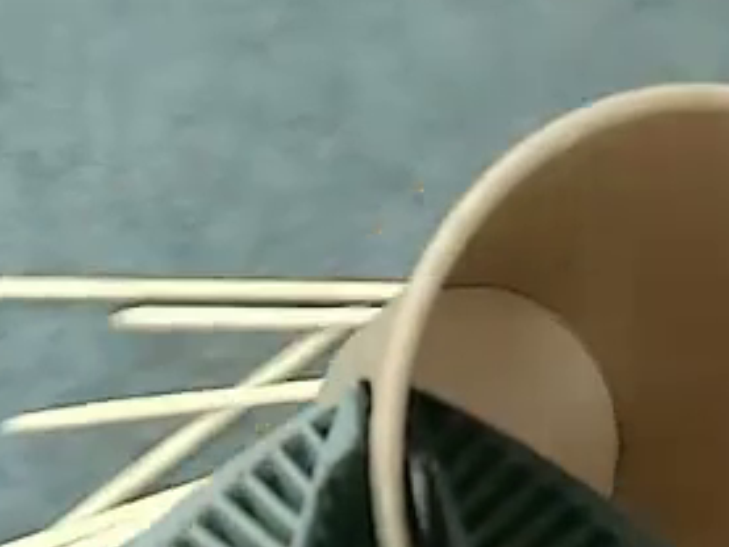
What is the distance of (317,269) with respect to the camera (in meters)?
0.354

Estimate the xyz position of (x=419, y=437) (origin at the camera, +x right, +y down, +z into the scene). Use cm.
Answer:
(0.6, 1.7, 12.2)

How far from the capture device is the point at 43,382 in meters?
0.335

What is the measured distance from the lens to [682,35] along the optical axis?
402mm

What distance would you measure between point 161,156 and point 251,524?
0.864 feet

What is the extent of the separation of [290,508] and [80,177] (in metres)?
0.260

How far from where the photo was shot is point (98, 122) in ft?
1.192

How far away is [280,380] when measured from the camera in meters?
0.343

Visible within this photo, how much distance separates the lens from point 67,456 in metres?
0.328

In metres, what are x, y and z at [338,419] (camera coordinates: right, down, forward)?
(-0.003, 0.015, 0.125)

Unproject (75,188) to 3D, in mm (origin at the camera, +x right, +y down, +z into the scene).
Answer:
(-83, -25, 355)

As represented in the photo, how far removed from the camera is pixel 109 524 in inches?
12.65

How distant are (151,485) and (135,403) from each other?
0.023 meters

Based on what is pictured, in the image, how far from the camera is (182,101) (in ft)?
1.210

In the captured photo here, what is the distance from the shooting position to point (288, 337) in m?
0.347
